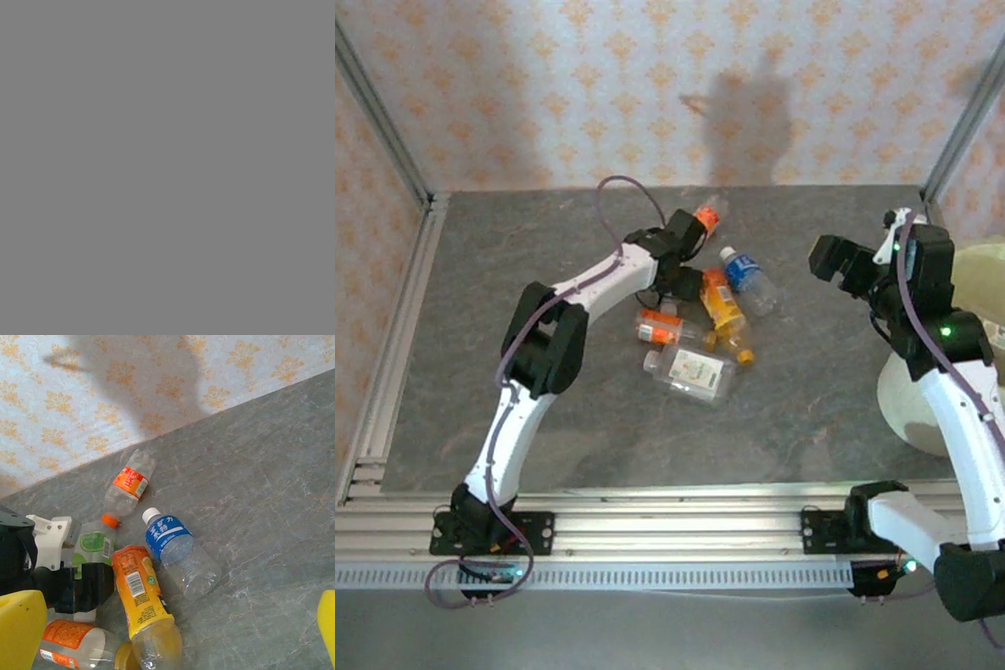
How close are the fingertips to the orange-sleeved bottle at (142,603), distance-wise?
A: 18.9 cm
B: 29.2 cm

B: 29.2 cm

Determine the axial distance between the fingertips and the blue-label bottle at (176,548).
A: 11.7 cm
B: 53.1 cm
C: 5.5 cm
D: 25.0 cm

D: 25.0 cm

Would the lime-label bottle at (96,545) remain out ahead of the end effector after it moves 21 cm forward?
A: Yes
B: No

A: Yes

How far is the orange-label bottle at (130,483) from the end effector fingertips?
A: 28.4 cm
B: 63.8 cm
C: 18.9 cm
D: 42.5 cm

D: 42.5 cm

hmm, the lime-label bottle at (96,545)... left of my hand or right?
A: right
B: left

B: left

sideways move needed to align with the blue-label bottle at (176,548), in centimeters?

left: 0.6 cm

